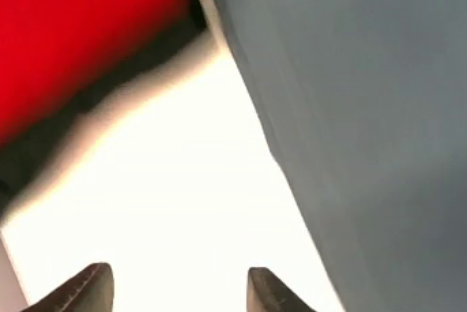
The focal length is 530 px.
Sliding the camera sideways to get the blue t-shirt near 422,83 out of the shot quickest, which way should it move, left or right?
left
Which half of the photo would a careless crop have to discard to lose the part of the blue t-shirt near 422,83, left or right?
right
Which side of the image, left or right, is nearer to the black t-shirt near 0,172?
left
